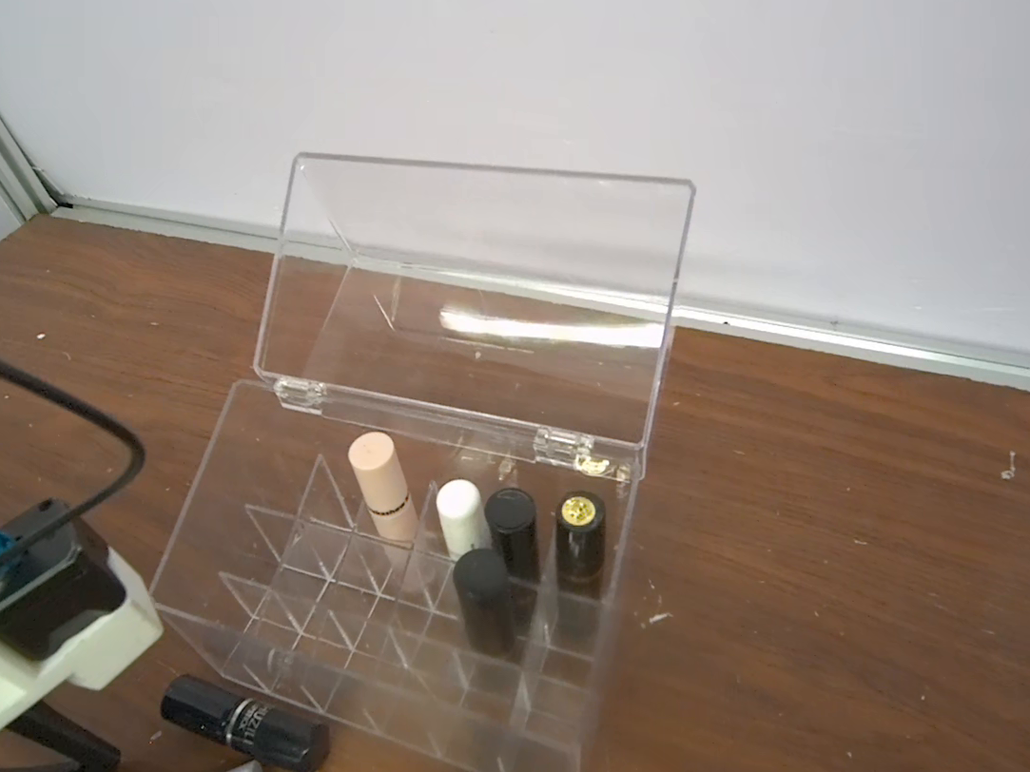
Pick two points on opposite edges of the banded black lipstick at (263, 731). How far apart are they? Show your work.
Actual size ≈ 8.3 cm
Opposite edges: (165, 693), (327, 756)
Apparent size = √((327 − 165)² + (756 − 693)²) = 174 px
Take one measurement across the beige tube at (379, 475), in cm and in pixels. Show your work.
Actual size ≈ 5.6 cm
Opposite edges: (365, 434), (403, 546)
Apparent size = √((403 − 365)² + (546 − 434)²) = 118 px
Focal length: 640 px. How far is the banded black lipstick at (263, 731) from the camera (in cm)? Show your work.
Depth = focal length × actual size ÷ apparent size = 640 × 8.3 ÷ 174 = 30.5 cm
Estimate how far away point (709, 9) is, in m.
0.317
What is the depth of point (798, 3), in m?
0.301
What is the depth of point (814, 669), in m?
0.285
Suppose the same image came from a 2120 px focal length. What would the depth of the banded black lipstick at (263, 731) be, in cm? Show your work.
Depth = focal length × actual size ÷ apparent size = 2120 × 8.3 ÷ 174 = 101.1 cm
